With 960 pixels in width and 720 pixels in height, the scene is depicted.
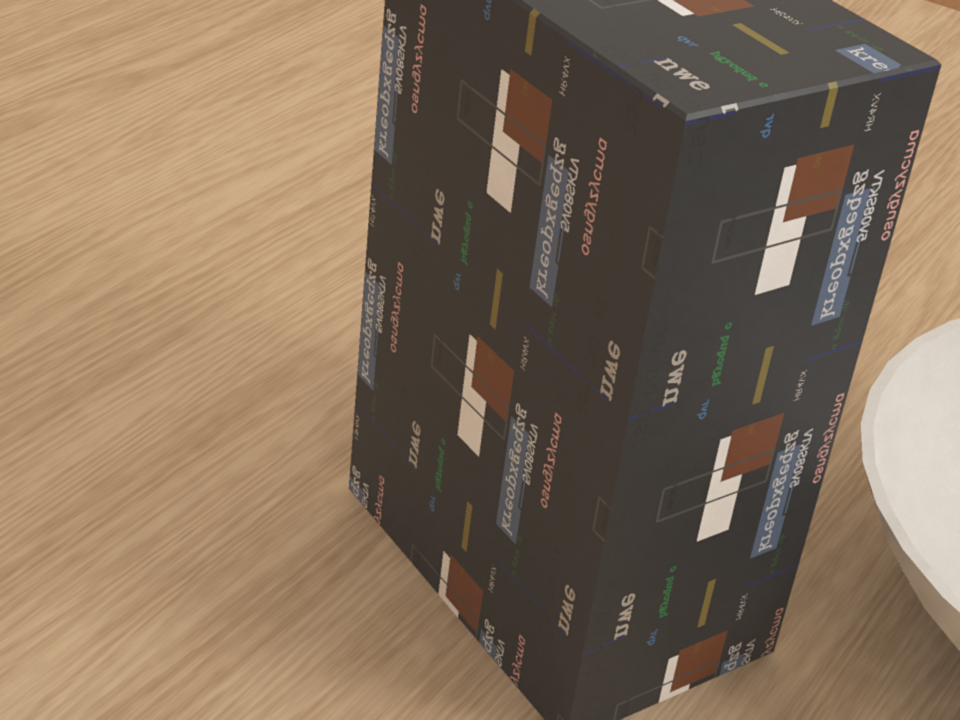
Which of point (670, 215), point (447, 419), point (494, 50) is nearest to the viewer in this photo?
point (670, 215)

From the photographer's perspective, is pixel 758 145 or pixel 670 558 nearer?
pixel 758 145

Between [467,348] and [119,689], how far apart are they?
0.108 m

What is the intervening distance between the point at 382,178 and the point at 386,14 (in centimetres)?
3.8

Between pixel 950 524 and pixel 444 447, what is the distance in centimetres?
13.8

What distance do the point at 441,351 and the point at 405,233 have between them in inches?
1.09

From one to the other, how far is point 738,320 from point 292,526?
0.148 meters

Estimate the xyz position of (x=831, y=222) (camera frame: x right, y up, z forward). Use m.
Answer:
(0.067, 0.026, 0.316)

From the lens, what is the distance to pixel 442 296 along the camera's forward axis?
0.362 metres

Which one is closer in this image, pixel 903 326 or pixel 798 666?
pixel 798 666

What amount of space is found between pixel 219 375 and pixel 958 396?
0.663ft

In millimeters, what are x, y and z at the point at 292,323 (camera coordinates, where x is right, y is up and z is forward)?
(-56, 11, 490)

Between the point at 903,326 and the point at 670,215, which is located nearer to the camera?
the point at 670,215

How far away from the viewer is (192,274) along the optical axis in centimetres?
50.6

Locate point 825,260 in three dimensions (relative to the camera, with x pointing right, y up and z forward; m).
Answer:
(0.067, 0.019, 0.321)

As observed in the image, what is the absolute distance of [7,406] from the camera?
44.4cm

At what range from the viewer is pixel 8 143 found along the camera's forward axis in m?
0.561

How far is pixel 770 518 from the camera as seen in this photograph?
1.187 feet

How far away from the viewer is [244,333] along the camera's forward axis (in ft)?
1.585

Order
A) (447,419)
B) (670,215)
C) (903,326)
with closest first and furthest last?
(670,215)
(447,419)
(903,326)

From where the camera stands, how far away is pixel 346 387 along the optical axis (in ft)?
1.531

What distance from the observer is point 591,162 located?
30.3 cm

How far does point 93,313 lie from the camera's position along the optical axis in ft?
1.586
